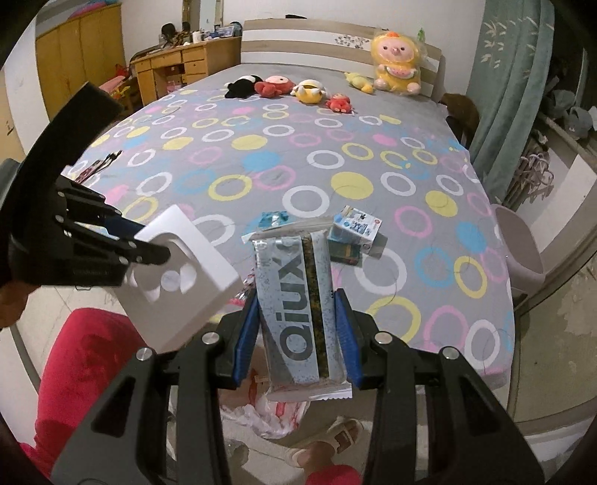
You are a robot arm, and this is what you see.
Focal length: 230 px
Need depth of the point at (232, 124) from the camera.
0.753 m
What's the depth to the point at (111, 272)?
0.100 m
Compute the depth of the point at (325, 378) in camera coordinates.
0.106 m
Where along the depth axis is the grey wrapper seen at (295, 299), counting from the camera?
0.110 m
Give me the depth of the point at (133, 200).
0.480 m
